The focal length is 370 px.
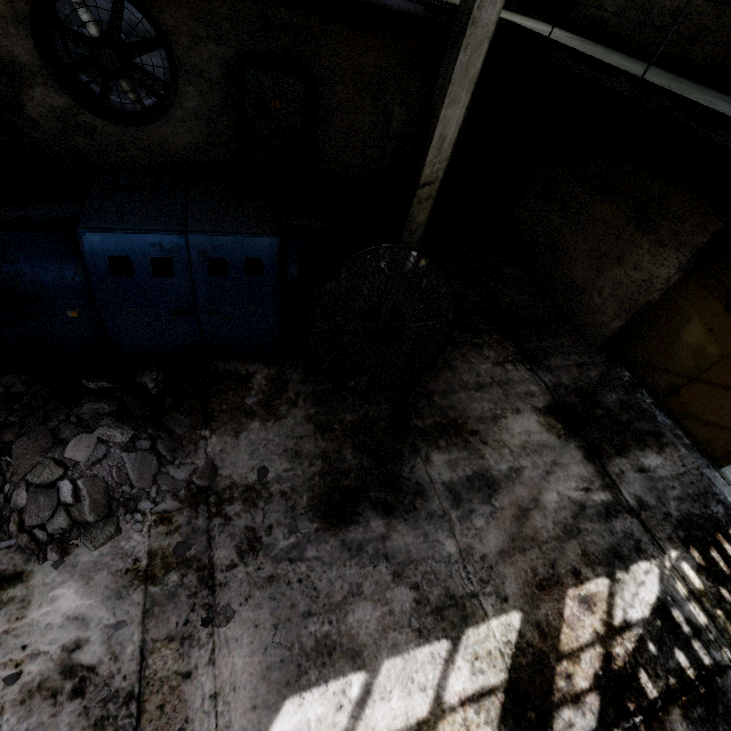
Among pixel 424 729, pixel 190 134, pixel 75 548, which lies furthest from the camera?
pixel 190 134

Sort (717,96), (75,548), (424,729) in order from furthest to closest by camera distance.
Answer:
(717,96) → (75,548) → (424,729)

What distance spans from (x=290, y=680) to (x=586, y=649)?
124 inches

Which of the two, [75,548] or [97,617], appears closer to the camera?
[97,617]

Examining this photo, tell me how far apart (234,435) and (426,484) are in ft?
8.46

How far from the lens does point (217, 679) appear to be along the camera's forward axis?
322cm

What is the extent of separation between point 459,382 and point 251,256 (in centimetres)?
376

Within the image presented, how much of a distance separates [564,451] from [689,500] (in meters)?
1.96

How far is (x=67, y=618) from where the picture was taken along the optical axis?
3271 millimetres

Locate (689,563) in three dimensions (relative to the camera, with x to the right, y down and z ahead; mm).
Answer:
(4315, 2641, 4871)

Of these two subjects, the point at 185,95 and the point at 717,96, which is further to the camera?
the point at 185,95

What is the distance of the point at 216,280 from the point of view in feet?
14.9

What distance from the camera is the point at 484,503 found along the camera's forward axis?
15.8ft

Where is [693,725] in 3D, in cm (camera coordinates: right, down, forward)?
(335, 367, 372)

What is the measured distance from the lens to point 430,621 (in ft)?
12.6

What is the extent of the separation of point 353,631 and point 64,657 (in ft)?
8.22

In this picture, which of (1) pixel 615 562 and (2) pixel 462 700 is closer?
(2) pixel 462 700

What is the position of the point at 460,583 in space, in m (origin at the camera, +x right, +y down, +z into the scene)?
(1.08, 2.46, 4.13)

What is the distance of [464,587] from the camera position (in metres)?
4.11

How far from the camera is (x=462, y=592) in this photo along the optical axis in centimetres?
407

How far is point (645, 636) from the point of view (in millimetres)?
4172

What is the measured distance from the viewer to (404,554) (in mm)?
4207

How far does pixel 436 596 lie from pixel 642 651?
2.39 metres
